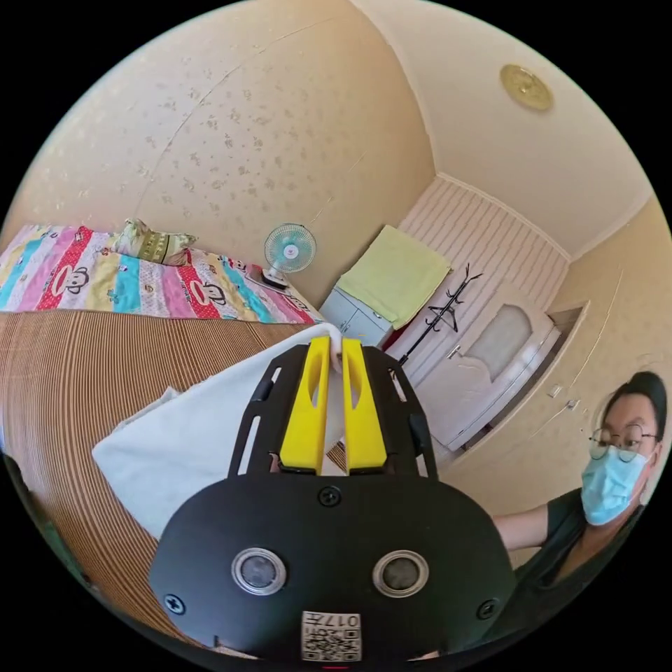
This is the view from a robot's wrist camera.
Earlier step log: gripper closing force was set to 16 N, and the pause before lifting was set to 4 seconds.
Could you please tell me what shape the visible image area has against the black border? Round, like a fisheye view
Which of these two is further from the camera: the door seen at 490,357, the desk fan seen at 289,248? The door
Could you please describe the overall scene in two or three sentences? A gripper with yellow fingertips is holding a white cloth above a brown striped surface in a room with patterned wallpaper. Behind it are a colorful striped textile with cartoon faces, a small fan, a cabinet draped with a yellow-green cloth, a black coat rack and a white door. A person wearing glasses and a face mask is at the right side.
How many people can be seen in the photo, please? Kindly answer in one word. One
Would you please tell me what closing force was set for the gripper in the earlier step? 16 N
